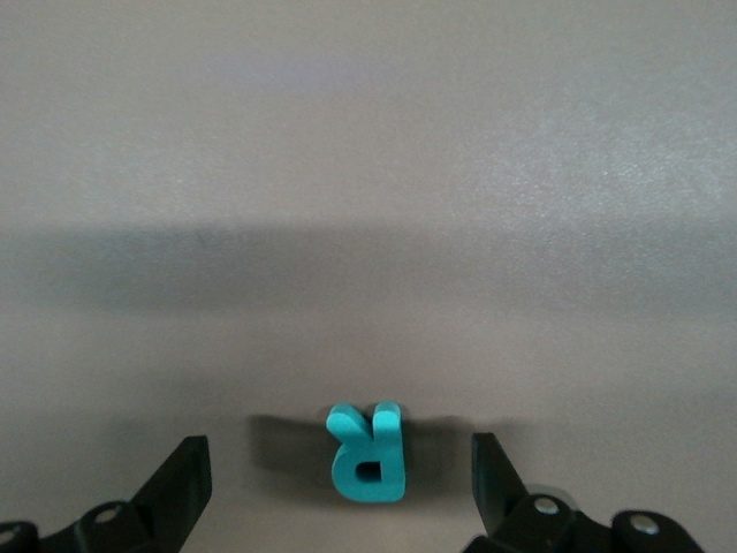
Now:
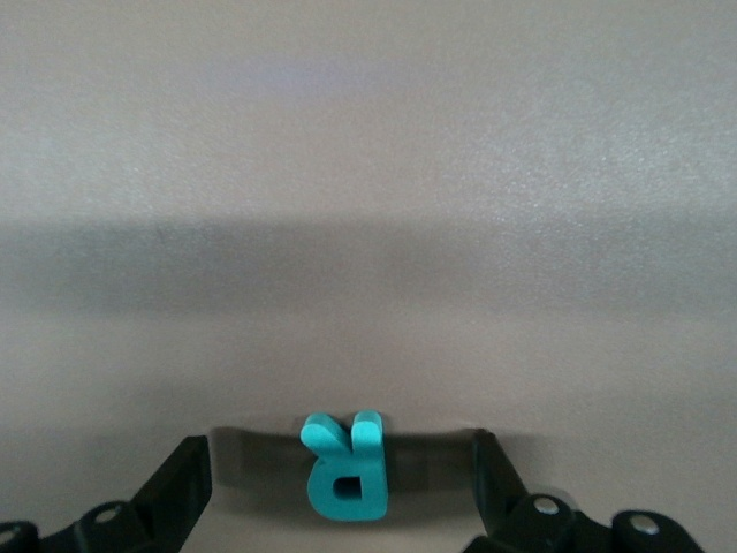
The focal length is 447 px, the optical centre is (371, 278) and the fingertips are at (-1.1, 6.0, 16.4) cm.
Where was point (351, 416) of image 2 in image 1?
[372, 407]
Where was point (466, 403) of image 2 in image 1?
[478, 396]
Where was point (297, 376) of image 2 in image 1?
[323, 369]
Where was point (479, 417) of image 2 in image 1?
[490, 408]
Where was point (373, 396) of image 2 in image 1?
[392, 389]
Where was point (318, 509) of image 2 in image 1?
[341, 491]
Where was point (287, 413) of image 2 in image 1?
[312, 403]
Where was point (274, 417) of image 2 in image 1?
[300, 407]
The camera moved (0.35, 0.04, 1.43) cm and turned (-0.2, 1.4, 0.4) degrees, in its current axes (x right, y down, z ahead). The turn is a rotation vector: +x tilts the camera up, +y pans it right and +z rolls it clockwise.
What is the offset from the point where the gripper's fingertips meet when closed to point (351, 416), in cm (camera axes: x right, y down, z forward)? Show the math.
Match in image 1: (372, 407)
Lens distortion: small
Without the rotation = (372, 407) rotated by (0.2, -1.4, -0.4) degrees = (362, 405)
Shift in x = 362 - 351 = 11 px
Pixels from centre = 362 - 371 = -9 px
Depth = (focal length * move right - pixels from centre * move ahead) / shift = (447 * 0.35 - (-9) * 1.43) / 11 = (156.45 - (-12.87)) / 11 = 169.32 / 11 = 15.4 cm
Right of the camera = (x - centre x) * depth / focal length = (351 - 371) * 15.4 / 447 = -0.7 cm
Down from the camera = (y - centre y) * depth / focal length = (416 - 278) * 15.4 / 447 = 4.8 cm
From the fingertips = (right, down, depth) - fingertips = (-0.7, 4.8, 15.4) - (-1.1, 6.0, 16.4) = (0.4, -1.2, -1.0) cm
Between the fingers? maybe
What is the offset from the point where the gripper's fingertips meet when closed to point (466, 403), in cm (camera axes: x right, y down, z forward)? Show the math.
Match in image 1: (478, 396)
Lens distortion: small
Without the rotation = (478, 396) rotated by (0.2, -1.4, -0.4) degrees = (467, 393)
Shift in y = 393 - 403 = -10 px
Pixels from centre = 393 - 278 = 115 px
Depth = (focal length * move down - pixels from centre * move ahead) / shift = (447 * 0.04 - 115 * 1.43) / (-10) = (17.88 - 164.45) / (-10) = -146.57 / (-10) = 14.7 cm
Right of the camera = (x - centre x) * depth / focal length = (466 - 371) * 14.7 / 447 = 3.1 cm
Down from the camera = (y - centre y) * depth / focal length = (403 - 278) * 14.7 / 447 = 4.1 cm
From the fingertips = (right, down, depth) - fingertips = (3.1, 4.1, 14.7) - (-1.1, 6.0, 16.4) = (4.2, -1.9, -1.7) cm
Between the fingers? no
